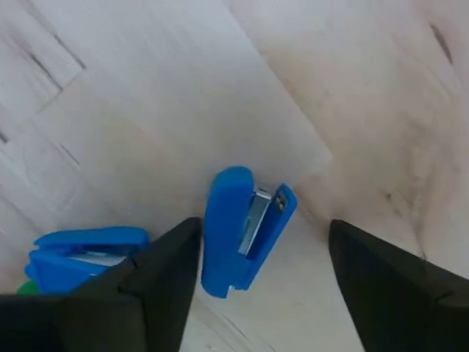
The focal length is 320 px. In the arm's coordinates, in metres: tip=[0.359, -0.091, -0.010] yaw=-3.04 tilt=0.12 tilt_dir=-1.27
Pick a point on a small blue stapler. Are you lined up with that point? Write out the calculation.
Small blue stapler: pixel (247, 213)
Where the gripper would land: (266, 231)
Gap right in the image ≈ -0.007 m
Gap up in the image ≈ 0.011 m
Image right, in the arm's axes = (cos(yaw), sin(yaw)) = (cos(-3.04), sin(-3.04)) = (-0.995, -0.101)
Image up, in the arm's axes = (-sin(yaw), cos(yaw)) = (0.101, -0.995)
Move = gap right × image right + gap up × image up = -0.007 × (-0.995, -0.101) + 0.011 × (0.101, -0.995) = (0.008, -0.010) m
Goal = tip + move = (0.359, -0.091) + (0.008, -0.010) = (0.367, -0.101) m
Distance to move = √(0.008² + (-0.010)²) = 0.013 m
Lined up (within 0.02 m)? 0.013 < 0.02, so yes
